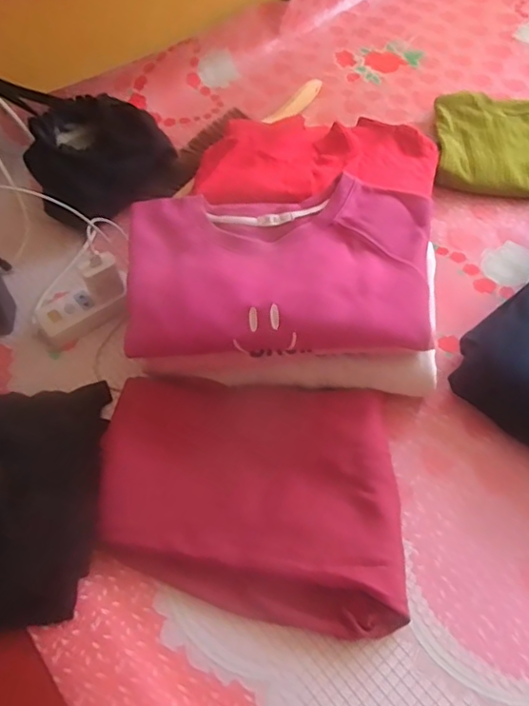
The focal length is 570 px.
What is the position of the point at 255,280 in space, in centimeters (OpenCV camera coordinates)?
(-1.0, -7.8, 60.4)

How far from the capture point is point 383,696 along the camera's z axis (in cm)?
50.8

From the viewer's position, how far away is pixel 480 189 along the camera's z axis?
0.862m

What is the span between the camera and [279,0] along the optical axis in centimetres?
107.2

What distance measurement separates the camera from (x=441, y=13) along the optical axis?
1.187 metres

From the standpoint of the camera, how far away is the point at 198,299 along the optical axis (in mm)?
602

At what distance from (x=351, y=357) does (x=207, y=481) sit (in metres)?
0.211

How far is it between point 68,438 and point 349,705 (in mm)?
411

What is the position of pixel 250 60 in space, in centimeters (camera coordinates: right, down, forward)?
(-2.7, -57.4, 111.1)

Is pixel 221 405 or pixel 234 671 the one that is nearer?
pixel 234 671

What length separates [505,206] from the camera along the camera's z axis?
0.860 metres

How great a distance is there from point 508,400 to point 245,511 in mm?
309

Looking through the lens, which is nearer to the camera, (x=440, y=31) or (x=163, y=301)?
(x=163, y=301)

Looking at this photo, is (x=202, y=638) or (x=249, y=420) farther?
(x=249, y=420)

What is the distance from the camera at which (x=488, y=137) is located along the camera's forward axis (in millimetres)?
912

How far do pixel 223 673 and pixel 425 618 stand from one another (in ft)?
0.652

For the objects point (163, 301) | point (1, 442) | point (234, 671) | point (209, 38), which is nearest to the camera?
point (234, 671)

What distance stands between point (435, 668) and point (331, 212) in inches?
18.90

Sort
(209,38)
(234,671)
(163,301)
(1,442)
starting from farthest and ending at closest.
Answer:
(209,38)
(1,442)
(163,301)
(234,671)

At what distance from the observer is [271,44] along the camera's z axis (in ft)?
3.718

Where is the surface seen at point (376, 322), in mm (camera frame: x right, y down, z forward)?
(113, -31, 570)

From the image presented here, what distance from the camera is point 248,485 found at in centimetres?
59.0

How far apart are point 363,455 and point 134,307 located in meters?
0.293
